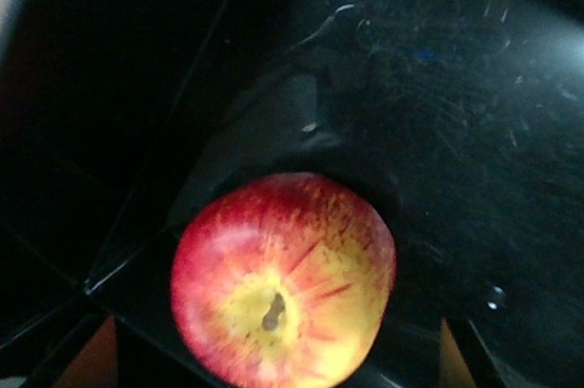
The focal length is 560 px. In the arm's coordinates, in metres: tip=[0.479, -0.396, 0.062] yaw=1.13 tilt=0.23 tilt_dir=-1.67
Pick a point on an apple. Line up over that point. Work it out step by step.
Apple: pixel (283, 284)
Where the gripper would land: (278, 350)
Offset right in the image ≈ 0.003 m
Offset up in the image ≈ 0.022 m
Image right, in the arm's axes = (cos(yaw), sin(yaw)) = (cos(1.13), sin(1.13)) = (0.427, 0.904)
Image up, in the arm's axes = (-sin(yaw), cos(yaw)) = (-0.904, 0.427)
Move = offset right × image right + offset up × image up = 0.003 × (0.427, 0.904) + 0.022 × (-0.904, 0.427) = (-0.019, 0.012) m
New position = tip + move = (0.479, -0.396) + (-0.019, 0.012) = (0.460, -0.384) m
Distance to move = √((-0.019)² + 0.012²) = 0.022 m
Lined up to begin with (within 0.02 m)? 0.022 ≥ 0.02, so no
